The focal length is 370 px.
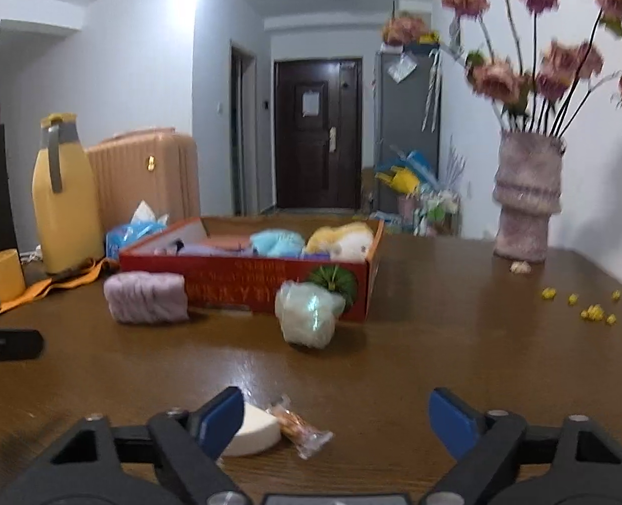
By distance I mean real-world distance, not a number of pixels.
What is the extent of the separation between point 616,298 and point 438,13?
127.81 inches

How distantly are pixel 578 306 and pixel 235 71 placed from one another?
13.500ft

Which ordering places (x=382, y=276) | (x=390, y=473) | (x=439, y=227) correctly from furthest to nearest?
1. (x=439, y=227)
2. (x=382, y=276)
3. (x=390, y=473)

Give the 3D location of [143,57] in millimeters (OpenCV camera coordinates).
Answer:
(-1486, -1773, 2727)

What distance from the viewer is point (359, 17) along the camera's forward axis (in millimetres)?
4042

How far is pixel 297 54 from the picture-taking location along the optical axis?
4575 mm

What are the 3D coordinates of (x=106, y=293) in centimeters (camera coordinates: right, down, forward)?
(-24.8, 4.2, 39.9)

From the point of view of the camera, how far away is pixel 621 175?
0.529 meters

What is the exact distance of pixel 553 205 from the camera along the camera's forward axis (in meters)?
0.567

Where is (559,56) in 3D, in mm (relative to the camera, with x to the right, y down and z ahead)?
(366, -321, 419)

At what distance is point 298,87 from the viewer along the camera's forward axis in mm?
4725

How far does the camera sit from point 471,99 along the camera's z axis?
1.853m

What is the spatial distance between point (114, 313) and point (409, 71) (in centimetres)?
314.6

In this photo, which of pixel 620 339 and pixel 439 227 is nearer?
pixel 620 339

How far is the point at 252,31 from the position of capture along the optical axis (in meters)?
3.903

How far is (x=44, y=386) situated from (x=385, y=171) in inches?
121.12

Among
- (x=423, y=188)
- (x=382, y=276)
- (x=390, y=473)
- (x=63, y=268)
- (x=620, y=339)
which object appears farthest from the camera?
(x=423, y=188)

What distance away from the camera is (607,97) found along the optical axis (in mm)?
549

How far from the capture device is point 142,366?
0.325 m

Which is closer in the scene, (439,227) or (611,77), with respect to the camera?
(611,77)

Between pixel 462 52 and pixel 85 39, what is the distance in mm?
3385

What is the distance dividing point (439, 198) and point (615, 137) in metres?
1.537

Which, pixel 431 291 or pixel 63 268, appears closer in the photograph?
pixel 431 291
